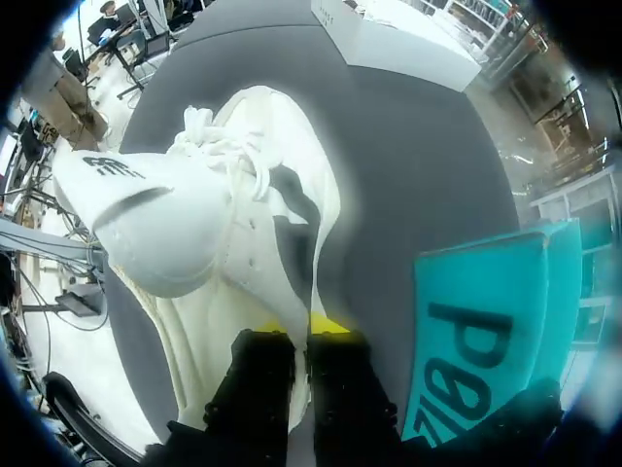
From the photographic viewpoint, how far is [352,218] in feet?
0.685

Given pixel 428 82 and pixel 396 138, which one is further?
pixel 428 82

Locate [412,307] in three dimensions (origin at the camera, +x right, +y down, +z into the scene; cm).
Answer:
(12.2, 8.1, 19.8)

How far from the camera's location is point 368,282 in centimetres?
20.0

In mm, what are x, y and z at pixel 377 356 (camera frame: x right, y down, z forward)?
(81, 133, 188)

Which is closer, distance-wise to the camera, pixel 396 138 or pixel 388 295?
pixel 388 295

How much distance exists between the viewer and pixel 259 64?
0.243m

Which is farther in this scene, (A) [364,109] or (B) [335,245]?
(A) [364,109]

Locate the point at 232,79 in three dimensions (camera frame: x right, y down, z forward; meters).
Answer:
(-0.111, -0.243, 0.235)

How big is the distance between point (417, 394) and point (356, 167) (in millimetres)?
283

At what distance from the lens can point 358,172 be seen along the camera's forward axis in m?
0.218

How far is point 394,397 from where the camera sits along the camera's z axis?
7.03 inches

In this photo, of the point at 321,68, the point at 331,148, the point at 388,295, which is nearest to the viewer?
the point at 388,295

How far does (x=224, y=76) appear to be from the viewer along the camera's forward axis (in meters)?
0.236

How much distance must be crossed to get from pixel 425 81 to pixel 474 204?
26.2 centimetres

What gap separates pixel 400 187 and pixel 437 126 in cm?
15.6

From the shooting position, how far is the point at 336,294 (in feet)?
0.644

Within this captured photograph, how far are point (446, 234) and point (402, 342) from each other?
0.465 ft

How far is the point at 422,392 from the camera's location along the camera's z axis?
15.4 centimetres

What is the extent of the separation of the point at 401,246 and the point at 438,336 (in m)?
0.106

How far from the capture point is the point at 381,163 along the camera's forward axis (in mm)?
222

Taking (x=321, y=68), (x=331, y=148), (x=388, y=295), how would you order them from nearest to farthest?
(x=388, y=295) < (x=331, y=148) < (x=321, y=68)

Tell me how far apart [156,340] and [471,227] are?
0.436 meters
